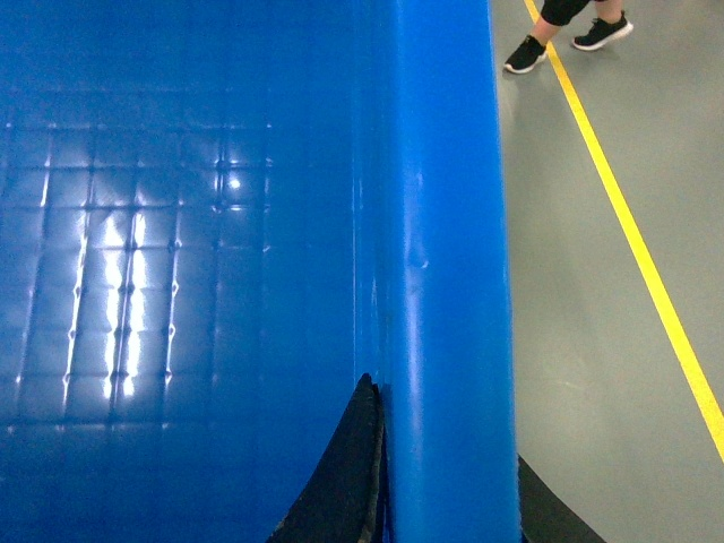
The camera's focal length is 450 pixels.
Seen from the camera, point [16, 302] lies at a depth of 21.5 cm.
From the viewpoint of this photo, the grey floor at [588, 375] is 121.3 cm away.
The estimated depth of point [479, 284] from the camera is 6.4 cm.
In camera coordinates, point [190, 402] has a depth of 20.5 cm.
